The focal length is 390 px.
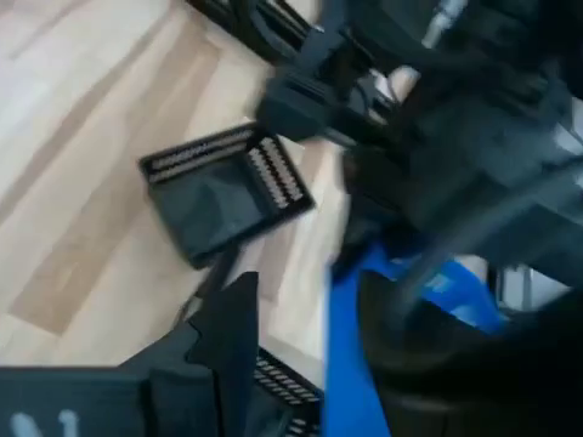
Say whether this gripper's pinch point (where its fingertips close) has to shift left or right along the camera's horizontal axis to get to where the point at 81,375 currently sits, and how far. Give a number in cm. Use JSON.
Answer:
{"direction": "left", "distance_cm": 2.3}

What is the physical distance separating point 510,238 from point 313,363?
1.085ft

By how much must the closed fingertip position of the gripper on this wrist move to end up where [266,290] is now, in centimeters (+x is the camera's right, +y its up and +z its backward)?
(-3.2, -5.9, -31.5)

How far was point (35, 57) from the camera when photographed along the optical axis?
367mm

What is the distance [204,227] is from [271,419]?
0.193 m

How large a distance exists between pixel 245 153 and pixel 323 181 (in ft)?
0.368

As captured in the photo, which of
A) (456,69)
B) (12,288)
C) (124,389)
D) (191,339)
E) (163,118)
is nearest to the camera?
(124,389)

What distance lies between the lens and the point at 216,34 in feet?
1.615

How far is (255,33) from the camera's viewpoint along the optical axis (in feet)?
1.621

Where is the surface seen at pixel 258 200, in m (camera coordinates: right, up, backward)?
(-0.039, 0.020, -0.449)

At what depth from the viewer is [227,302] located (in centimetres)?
8.1

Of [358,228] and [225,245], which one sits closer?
[358,228]

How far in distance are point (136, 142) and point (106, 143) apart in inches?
1.17

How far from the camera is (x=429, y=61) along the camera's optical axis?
17.9cm

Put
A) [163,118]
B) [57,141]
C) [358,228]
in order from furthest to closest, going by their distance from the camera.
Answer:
[163,118] → [57,141] → [358,228]

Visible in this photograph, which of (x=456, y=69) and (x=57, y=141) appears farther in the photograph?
(x=57, y=141)

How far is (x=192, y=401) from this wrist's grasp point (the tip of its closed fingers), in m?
0.066

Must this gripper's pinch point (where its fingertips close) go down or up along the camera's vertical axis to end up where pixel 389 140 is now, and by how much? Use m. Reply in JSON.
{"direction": "up", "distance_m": 0.056}

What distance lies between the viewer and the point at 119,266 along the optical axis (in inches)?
13.88

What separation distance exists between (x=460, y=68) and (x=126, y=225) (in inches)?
12.26

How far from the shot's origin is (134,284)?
0.355m

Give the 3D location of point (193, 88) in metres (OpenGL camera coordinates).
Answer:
(-0.114, 0.152, -0.451)

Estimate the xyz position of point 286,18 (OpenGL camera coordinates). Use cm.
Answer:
(-0.8, 27.4, -53.9)

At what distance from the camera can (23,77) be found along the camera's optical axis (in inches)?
14.01

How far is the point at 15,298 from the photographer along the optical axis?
30.4 centimetres

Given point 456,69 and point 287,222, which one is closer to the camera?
point 456,69

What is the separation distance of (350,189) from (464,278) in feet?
0.410
